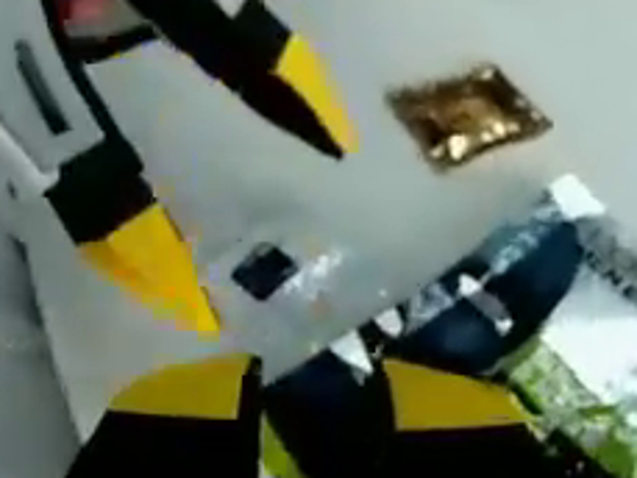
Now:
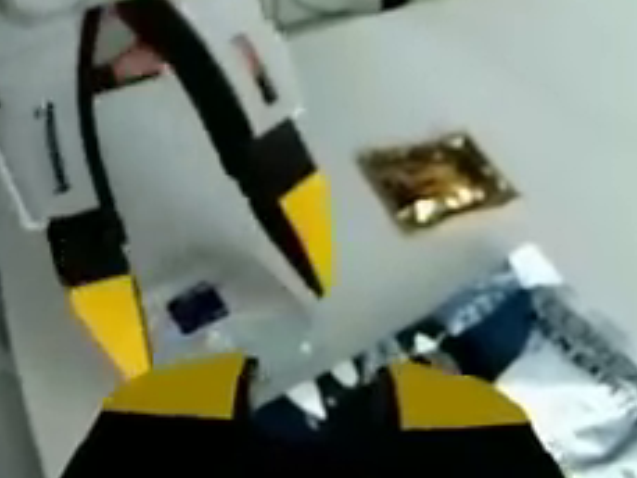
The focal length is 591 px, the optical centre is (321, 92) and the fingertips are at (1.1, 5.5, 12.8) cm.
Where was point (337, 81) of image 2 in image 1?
[359, 22]
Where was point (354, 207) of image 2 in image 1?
[385, 146]
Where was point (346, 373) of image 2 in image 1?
[390, 322]
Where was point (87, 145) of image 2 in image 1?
[77, 80]
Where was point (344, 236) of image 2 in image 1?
[376, 177]
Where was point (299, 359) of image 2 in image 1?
[339, 309]
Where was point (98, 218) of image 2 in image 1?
[111, 156]
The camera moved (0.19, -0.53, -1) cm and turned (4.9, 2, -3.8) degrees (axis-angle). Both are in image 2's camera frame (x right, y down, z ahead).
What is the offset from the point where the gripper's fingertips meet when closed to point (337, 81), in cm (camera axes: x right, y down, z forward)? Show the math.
Match in image 1: (359, 22)
Lens distortion: small
With the camera's turn undone = (359, 22) rotated by (-4.9, -2, 3.8) degrees = (341, 75)
Disparity in y = 75 − 81 = -6 px, too small to triangulate
Depth ≈ 38.2 cm
Right of the camera = (x − centre x) × depth ÷ focal length = (337 − 321) × 38.2 ÷ 591 = 1.0 cm
Down from the camera = (y − centre y) × depth ÷ focal length = (81 − 92) × 38.2 ÷ 591 = -0.7 cm
Offset = (right, down, depth) − fingertips = (1.0, -0.7, 38.2) − (1.1, 5.5, 12.8) = (-0.1, -6.2, 25.4) cm
Between the fingers? no
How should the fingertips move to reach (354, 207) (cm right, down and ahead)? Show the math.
Match in image 1: (385, 146)
Lens distortion: small
With the camera's turn undone = (385, 146) rotated by (-4.9, -2, 3.8) degrees = (359, 201)
Disparity in y = 201 − 207 = -6 px, too small to triangulate
Depth ≈ 27.8 cm
Right of the camera = (x − centre x) × depth ÷ focal length = (354 − 321) × 27.8 ÷ 591 = 1.6 cm
Down from the camera = (y − centre y) × depth ÷ focal length = (207 − 92) × 27.8 ÷ 591 = 5.4 cm
Offset = (right, down, depth) − fingertips = (1.6, 5.4, 27.8) − (1.1, 5.5, 12.8) = (0.5, -0.1, 15.0) cm
Between the fingers? no
